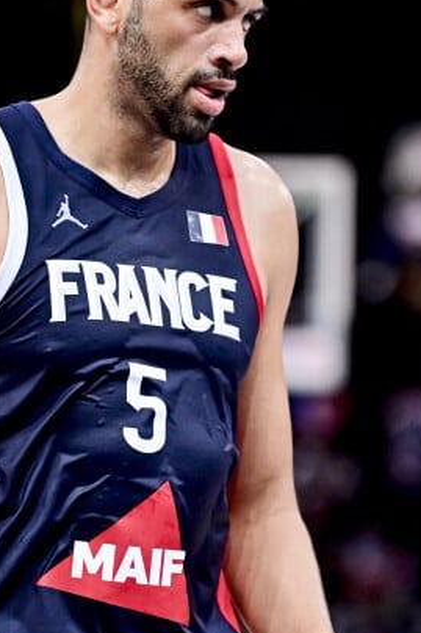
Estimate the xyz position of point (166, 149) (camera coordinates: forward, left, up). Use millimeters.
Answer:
(6939, 72, 275)

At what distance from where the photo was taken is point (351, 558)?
2824 centimetres

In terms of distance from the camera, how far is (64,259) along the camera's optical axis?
646 cm

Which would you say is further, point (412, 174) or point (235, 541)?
point (412, 174)

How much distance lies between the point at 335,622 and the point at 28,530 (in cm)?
2045

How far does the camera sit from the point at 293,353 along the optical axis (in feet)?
97.8

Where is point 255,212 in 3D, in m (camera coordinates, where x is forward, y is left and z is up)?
(7.10, -0.08, 0.18)

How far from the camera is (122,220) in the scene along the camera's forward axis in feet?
21.8

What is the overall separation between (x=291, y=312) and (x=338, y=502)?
1897 millimetres

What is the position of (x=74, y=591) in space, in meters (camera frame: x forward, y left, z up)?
(6.28, 0.20, -0.41)

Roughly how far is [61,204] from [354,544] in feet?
72.2

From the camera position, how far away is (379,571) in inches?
1108

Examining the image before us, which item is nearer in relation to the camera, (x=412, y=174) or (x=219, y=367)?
(x=219, y=367)

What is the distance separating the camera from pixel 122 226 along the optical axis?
6643 millimetres

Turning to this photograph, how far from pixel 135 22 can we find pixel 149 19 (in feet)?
0.15

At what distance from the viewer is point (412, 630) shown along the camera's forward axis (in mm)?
27024

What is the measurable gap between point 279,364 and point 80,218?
67 cm

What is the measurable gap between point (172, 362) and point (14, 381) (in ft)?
0.94

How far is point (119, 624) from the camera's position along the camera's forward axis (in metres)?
6.34

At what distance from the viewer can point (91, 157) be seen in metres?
6.72

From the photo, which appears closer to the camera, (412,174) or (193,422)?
(193,422)
